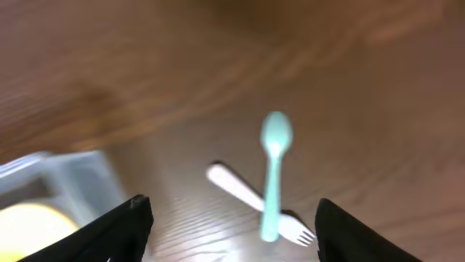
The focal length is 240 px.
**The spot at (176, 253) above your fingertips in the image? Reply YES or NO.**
NO

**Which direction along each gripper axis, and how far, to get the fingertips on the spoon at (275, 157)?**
right 5.4cm, down 8.1cm, forward 18.0cm

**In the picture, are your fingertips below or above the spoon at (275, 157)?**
below

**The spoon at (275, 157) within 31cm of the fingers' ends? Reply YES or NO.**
YES

